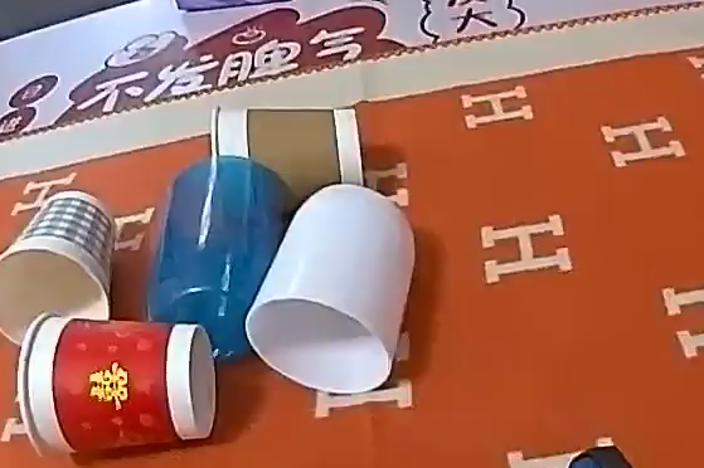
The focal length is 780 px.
Check whether the width of the red cup at column 101, row 386 is under 90 mm. Answer: Yep
Check whether the width of the white cup at column 325, row 318 is under 30 mm. Answer: Nope
how long is the white cup at column 325, row 318
Use millimetres. Leave out the unit. Answer: 101
So which is further, the blue plastic cup at column 227, row 205 or the red cup at column 101, row 386? Answer: blue plastic cup
